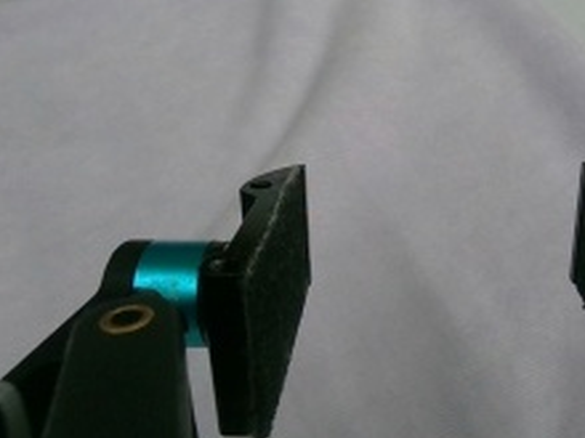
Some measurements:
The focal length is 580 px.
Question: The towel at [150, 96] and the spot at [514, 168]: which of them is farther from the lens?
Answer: towel at [150, 96]

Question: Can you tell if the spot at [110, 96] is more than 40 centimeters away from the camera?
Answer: No

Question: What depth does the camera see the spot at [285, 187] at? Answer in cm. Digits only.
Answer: 9.7

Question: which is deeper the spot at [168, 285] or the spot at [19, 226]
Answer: spot at [19, 226]

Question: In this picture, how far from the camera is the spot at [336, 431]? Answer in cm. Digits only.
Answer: 16.1

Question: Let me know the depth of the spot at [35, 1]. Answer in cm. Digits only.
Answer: 29.4

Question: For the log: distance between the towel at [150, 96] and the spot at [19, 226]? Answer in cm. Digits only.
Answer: 6.9

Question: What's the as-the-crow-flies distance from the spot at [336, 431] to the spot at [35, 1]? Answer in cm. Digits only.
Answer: 25.1

